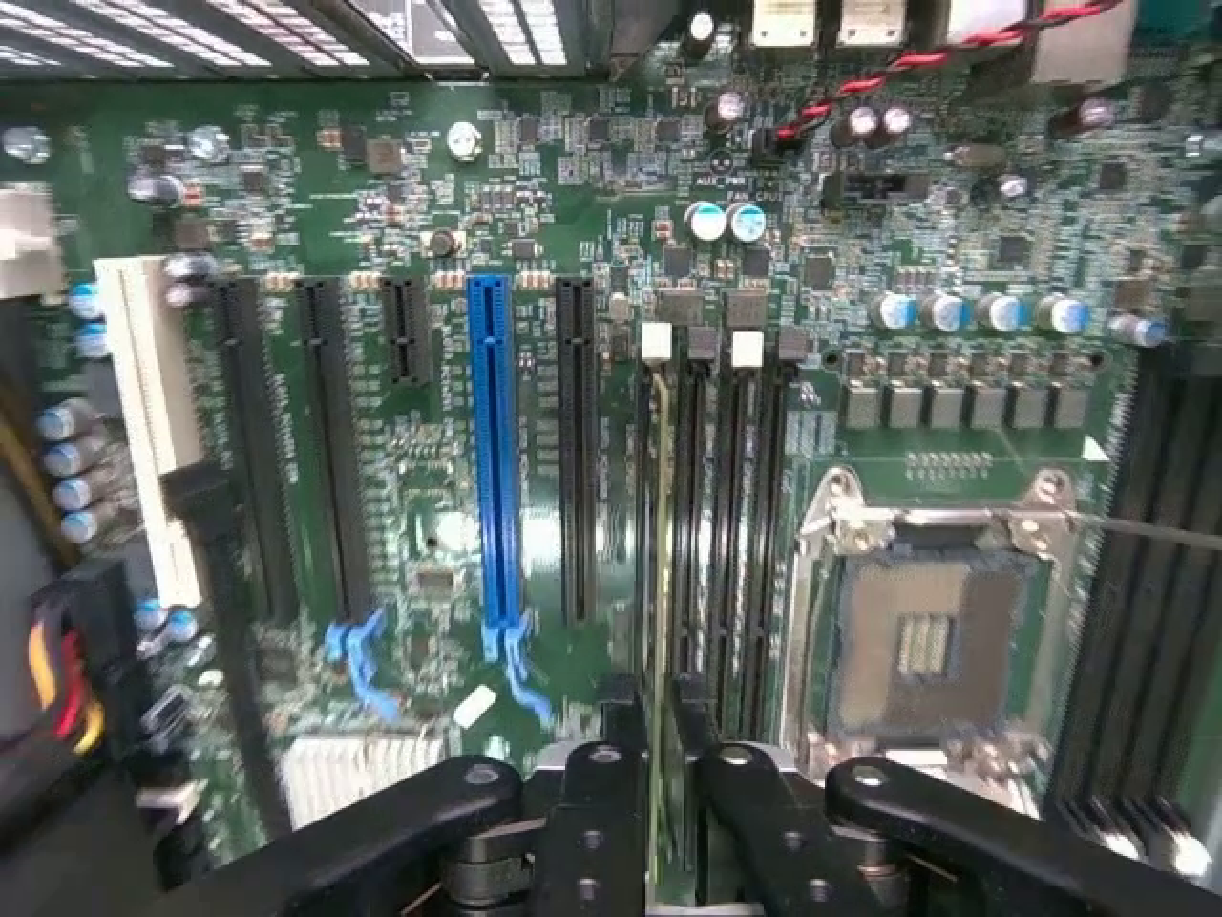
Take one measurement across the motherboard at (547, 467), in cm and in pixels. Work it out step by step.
Physical size ~ 27.0 cm
Opposite edges: (59, 461), (1113, 475)
Size in the image = sqrt((1113 - 59)**2 + (475 - 461)**2) = 1054 px
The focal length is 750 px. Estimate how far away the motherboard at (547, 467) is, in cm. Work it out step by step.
Depth = focal length * physical size / size in the image = 750 * 27.0 / 1054 = 19.2 cm
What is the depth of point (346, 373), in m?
0.185
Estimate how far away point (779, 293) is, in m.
0.181
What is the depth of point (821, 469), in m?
0.194
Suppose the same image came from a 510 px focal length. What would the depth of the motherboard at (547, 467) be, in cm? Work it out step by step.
Depth = focal length * physical size / size in the image = 510 * 27.0 / 1054 = 13.1 cm
